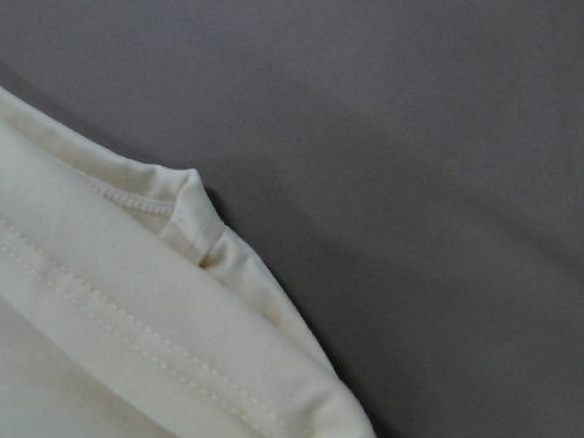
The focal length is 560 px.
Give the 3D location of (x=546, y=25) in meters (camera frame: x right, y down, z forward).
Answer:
(0.076, -0.058, 0.170)

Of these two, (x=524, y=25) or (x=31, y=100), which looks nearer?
(x=524, y=25)

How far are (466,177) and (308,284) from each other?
0.060m

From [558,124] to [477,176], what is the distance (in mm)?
28

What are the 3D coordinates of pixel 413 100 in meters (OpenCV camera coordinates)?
(0.038, -0.037, 0.176)

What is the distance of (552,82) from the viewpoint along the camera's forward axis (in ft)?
0.560

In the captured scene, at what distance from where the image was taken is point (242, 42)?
182mm

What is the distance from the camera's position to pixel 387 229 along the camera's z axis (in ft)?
0.585

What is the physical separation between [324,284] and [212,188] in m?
0.049

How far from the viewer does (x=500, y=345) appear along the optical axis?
6.89 inches

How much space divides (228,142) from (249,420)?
0.088m

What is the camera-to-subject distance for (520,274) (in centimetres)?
17.4

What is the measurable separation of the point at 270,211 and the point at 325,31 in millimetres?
60

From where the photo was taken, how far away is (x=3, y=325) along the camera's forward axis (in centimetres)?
18.9

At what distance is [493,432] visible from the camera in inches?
6.93

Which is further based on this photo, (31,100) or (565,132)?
(31,100)

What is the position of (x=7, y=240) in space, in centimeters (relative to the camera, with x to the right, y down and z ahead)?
(-9.6, 0.7, 18.4)

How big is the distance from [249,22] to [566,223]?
0.384 ft

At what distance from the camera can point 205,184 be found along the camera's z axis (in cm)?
18.5

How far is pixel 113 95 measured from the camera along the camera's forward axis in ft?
0.617
